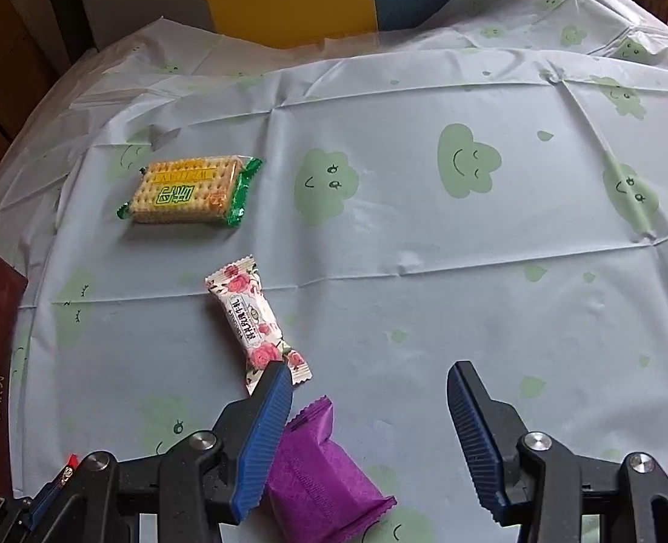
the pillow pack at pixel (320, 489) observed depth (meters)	0.13
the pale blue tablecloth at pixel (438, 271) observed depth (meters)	0.20
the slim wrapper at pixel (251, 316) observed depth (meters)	0.19
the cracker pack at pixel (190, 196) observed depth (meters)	0.24
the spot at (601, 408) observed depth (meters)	0.14
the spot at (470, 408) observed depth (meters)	0.09
